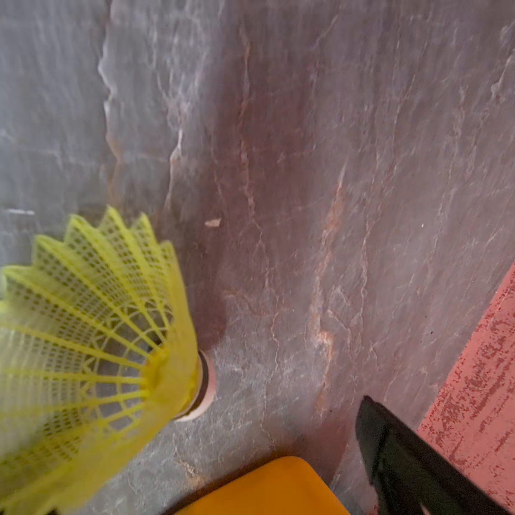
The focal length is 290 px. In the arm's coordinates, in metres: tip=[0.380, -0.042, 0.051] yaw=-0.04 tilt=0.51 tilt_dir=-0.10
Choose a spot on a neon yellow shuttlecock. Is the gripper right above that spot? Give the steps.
Neon yellow shuttlecock: pixel (79, 374)
Spot straight below the gripper: (177, 343)
Error right in the image ≈ -0.037 m
Error up in the image ≈ 0.007 m (measured parallel to the ground, though from here the point appears below the landing spot)
Image right, in the arm's axes = (cos(yaw), sin(yaw)) = (cos(-0.04), sin(-0.04)) = (0.999, -0.040)
Image up, in the arm's axes = (-sin(yaw), cos(yaw)) = (0.040, 0.999)
Move = error right × image right + error up × image up = -0.037 × (0.999, -0.040) + 0.007 × (0.040, 0.999) = (-0.037, 0.008) m
Goal = tip + move = (0.380, -0.042) + (-0.037, 0.008) = (0.343, -0.034) m
Length of the move = √((-0.037)² + 0.008²) = 0.038 m
Lined up (within 0.02 m)? 0.038 ≥ 0.02, so no
